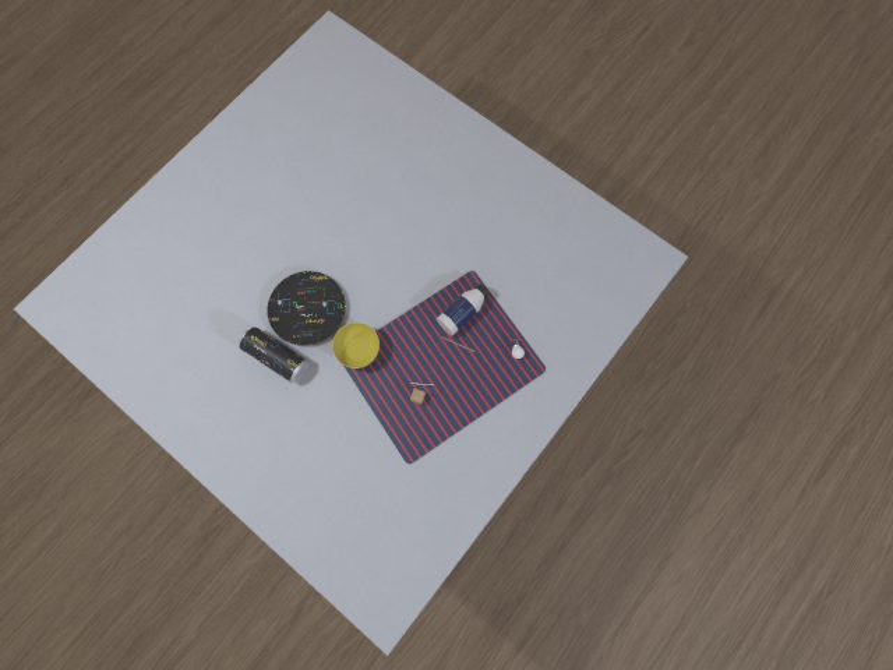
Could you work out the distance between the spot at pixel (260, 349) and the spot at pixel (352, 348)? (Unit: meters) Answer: 0.18
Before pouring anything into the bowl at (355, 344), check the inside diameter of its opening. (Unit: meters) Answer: 0.09
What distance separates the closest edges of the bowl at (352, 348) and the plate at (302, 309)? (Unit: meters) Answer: 0.02
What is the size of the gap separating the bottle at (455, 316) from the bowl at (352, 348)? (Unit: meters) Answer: 0.12
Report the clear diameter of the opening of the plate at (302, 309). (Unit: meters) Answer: 0.16
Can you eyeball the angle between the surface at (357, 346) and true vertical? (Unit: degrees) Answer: 89
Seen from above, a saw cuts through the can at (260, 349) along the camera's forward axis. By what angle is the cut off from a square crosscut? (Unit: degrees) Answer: 33
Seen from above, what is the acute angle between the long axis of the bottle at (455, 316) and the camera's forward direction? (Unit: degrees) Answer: 47
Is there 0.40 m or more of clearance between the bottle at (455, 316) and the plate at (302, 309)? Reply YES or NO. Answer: NO.
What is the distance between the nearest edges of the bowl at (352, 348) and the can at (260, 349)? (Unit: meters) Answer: 0.05
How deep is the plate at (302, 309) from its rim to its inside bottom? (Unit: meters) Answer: 0.01
